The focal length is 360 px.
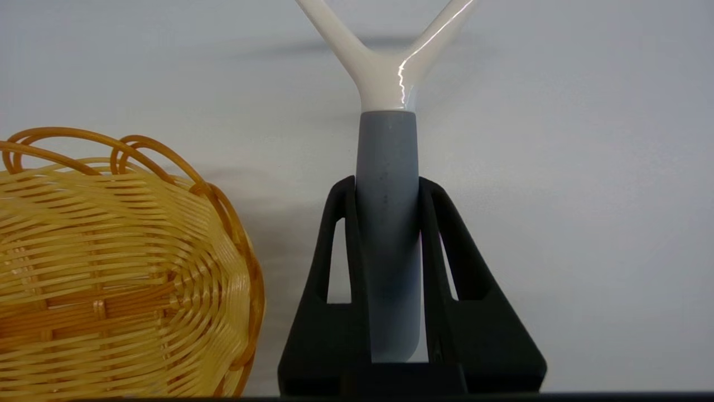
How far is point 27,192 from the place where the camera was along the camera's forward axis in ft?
0.431

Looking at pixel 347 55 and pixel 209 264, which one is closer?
pixel 347 55

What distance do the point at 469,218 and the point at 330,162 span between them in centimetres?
6.9

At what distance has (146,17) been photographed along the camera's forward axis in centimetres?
17.2

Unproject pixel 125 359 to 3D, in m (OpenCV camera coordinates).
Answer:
(-0.099, 0.064, 0.148)

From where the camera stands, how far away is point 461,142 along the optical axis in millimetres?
168

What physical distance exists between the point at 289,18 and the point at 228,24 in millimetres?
29

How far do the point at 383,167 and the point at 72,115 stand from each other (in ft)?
0.514

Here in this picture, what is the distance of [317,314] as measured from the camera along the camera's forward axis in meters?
0.076

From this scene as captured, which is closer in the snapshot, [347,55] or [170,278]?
[347,55]

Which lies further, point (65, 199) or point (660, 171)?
point (660, 171)

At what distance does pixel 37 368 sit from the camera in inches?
5.78

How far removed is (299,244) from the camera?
0.538ft

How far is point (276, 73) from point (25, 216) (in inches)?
4.63

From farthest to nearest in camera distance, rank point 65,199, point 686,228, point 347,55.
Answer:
point 686,228 > point 65,199 > point 347,55

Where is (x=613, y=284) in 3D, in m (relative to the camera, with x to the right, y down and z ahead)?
(0.115, 0.036, 0.164)

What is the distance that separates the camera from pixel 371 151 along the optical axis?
112 millimetres

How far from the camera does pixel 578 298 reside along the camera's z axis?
16.3cm

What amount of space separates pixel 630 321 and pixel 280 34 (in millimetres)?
211

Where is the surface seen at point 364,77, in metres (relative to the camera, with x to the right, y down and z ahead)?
(0.001, -0.041, 0.114)

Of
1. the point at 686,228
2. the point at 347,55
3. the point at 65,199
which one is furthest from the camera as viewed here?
the point at 686,228

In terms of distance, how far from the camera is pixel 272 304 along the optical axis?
0.530 feet

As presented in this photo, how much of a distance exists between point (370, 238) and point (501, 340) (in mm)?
53
